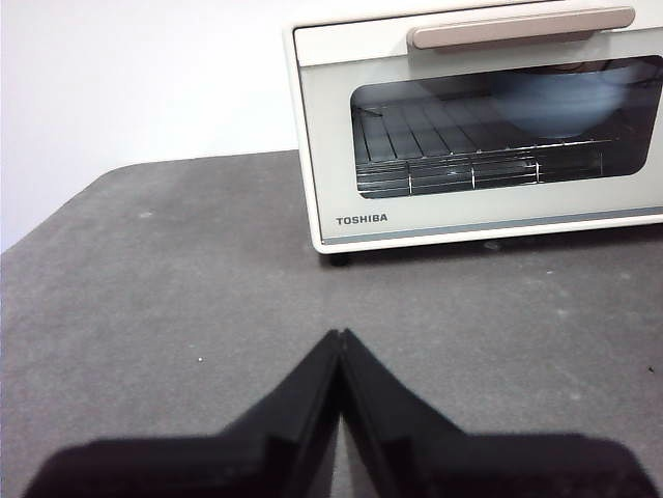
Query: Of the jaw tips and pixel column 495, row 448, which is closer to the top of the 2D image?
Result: The jaw tips are closer to the top edge than pixel column 495, row 448.
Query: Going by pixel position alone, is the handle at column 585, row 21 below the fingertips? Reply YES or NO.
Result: NO.
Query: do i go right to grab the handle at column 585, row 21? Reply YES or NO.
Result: YES
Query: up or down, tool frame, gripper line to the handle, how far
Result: Estimate: 101 millimeters up.
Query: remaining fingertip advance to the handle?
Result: 212 millimeters ahead.
